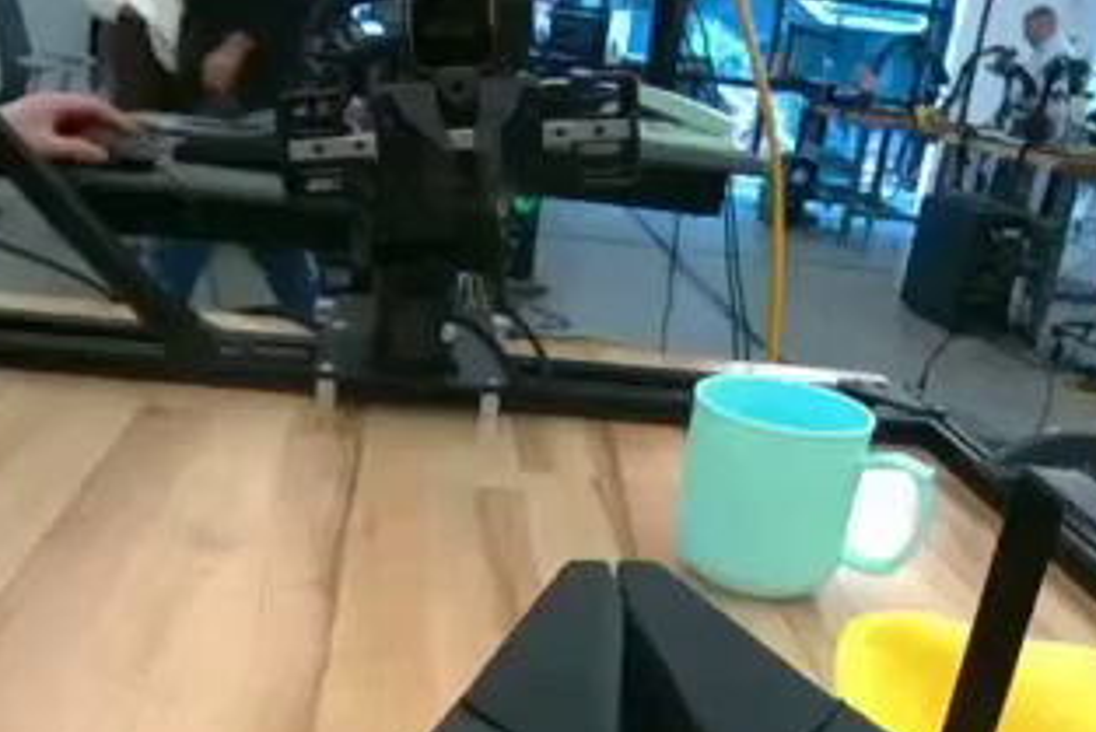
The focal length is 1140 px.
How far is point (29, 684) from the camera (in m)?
0.41
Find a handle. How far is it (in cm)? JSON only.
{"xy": [859, 562], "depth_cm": 59.7}
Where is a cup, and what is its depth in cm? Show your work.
Location: (782, 453)
Opposite edges: (796, 597), (820, 389)
Size in the image = √((820 - 796)² + (597 - 389)²) = 209 px
True size ≈ 10.5 cm
Depth = focal length × true size / size in the image = 1140 × 10.5 / 209 = 57.3 cm
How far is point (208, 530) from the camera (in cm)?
54.4
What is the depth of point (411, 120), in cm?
57.0
